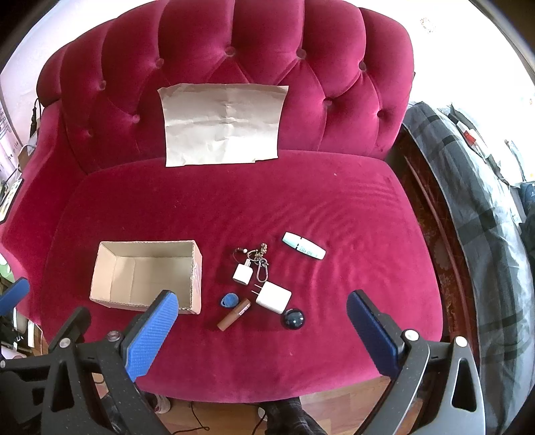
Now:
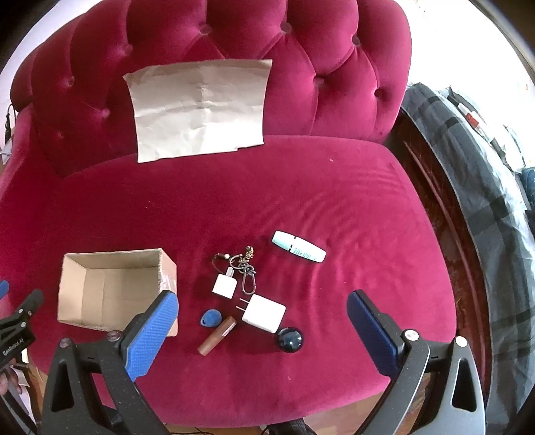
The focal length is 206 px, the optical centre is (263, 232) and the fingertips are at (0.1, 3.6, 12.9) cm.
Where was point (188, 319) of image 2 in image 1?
[209, 300]
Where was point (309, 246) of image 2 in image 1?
[312, 246]
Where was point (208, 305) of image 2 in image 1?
[228, 289]
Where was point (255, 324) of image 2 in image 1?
[266, 306]
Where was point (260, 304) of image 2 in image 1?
[271, 288]
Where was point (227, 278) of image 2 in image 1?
[246, 267]
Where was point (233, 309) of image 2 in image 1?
[249, 293]
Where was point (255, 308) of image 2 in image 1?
[267, 292]
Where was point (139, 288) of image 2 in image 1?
[167, 274]
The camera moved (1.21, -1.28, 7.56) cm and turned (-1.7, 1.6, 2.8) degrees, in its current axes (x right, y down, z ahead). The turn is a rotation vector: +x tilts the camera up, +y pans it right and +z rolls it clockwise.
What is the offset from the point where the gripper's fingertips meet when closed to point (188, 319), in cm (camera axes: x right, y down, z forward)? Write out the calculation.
Same point in image 1: (209, 300)
Lens distortion: too large to triangulate
Depth by eye: about 28.0 cm
Right of the camera: about -11.6 cm
Down from the camera: about 13.3 cm
Offset = (right, down, depth) - fingertips = (-11.6, 13.3, 28.0) - (0.1, 3.6, 12.9) = (-11.7, 9.7, 15.1) cm
Would the fingertips close on that exact spot? no
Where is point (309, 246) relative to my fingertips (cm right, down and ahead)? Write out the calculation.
Same point in image 1: (312, 246)
Lens distortion: small
With the camera's turn undone = (312, 246) rotated by (1.7, -1.6, -2.8) degrees = (306, 238)
Parallax in y = 238 - 246 = -8 px, too small to triangulate
Depth by eye: about 32.0 cm
Right of the camera: about 7.3 cm
Down from the camera: about 2.3 cm
Offset = (right, down, depth) - fingertips = (7.3, 2.3, 32.0) - (0.1, 3.6, 12.9) = (7.2, -1.3, 19.1) cm
Would the fingertips close on that exact spot? no
